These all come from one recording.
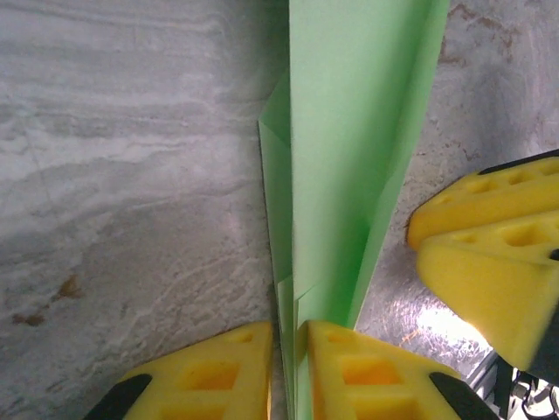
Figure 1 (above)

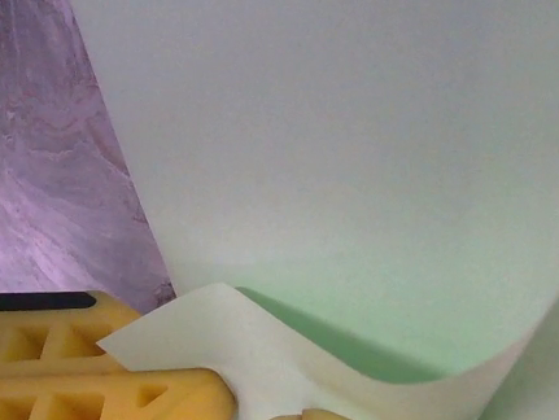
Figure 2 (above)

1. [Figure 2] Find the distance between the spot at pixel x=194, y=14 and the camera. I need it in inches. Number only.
3.3
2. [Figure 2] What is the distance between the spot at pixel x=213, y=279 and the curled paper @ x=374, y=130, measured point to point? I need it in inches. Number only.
2.2
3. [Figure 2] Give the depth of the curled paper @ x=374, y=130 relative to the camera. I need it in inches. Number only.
2.4
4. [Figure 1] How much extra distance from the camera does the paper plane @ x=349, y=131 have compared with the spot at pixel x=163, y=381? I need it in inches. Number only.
1.3
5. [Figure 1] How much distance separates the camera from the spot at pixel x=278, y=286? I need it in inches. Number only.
3.6
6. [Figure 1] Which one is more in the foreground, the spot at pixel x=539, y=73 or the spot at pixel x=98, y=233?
spot at pixel x=98, y=233
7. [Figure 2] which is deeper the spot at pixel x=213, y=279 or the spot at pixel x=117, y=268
spot at pixel x=117, y=268
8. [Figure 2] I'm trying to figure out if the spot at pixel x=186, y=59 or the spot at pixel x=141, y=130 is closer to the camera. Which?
spot at pixel x=186, y=59
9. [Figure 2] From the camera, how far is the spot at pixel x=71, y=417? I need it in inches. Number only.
4.0
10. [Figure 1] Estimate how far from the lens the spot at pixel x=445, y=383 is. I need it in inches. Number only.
2.4
